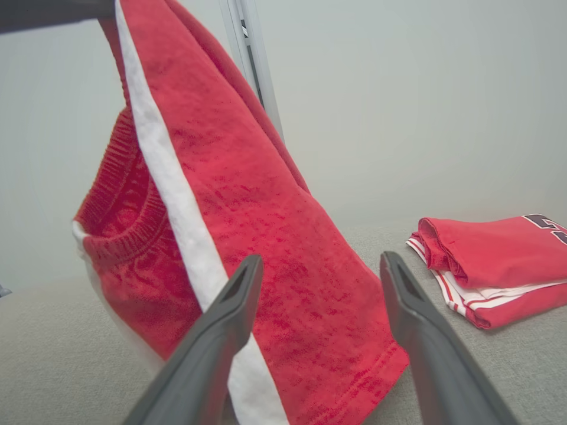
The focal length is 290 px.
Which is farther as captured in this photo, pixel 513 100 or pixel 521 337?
pixel 513 100

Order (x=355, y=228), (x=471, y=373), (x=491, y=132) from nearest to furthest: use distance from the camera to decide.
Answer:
(x=471, y=373) < (x=355, y=228) < (x=491, y=132)

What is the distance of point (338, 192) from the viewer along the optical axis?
80.7 cm

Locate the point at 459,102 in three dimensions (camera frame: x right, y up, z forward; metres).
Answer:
(0.436, 0.275, 0.685)

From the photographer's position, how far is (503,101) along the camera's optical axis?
670 mm

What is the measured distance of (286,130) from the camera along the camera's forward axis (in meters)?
0.76

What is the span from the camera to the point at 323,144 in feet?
2.51

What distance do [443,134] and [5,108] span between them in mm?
1128

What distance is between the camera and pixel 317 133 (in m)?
0.76

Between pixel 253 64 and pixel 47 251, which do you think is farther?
pixel 47 251

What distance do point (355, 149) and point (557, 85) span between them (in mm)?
523

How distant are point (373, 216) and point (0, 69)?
40.22 inches

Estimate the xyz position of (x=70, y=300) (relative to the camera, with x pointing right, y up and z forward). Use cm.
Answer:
(-33.7, -14.0, 49.8)

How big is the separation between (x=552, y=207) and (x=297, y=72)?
0.80 m

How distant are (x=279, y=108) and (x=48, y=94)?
579 millimetres

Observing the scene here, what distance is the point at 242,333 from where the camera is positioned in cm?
8.6

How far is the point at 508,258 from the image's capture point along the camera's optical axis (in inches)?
11.26

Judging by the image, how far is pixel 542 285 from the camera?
263mm

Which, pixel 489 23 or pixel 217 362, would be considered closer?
pixel 217 362

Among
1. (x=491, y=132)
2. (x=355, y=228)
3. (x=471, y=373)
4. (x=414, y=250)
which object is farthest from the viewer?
(x=491, y=132)

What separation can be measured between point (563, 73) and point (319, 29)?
0.61 m

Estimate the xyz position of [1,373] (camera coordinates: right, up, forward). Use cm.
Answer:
(-32.2, -18.4, 35.2)

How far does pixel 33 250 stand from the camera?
95.4 cm
